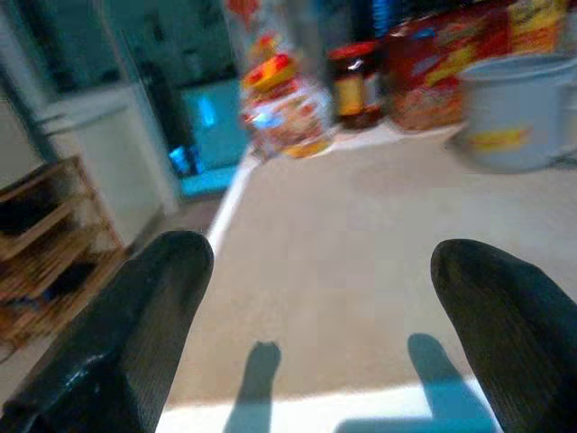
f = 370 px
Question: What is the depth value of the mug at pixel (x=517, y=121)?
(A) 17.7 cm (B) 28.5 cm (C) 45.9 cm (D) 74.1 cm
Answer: (B) 28.5 cm

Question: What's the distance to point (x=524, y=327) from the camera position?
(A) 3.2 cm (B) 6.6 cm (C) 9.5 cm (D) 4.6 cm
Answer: (B) 6.6 cm

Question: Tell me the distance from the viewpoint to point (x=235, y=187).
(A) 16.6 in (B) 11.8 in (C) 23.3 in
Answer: (A) 16.6 in

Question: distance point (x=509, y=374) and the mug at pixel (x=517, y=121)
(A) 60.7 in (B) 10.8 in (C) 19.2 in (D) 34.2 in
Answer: (B) 10.8 in

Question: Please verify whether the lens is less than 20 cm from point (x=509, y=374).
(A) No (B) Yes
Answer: (B) Yes

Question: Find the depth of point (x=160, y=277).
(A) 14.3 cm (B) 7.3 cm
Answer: (B) 7.3 cm

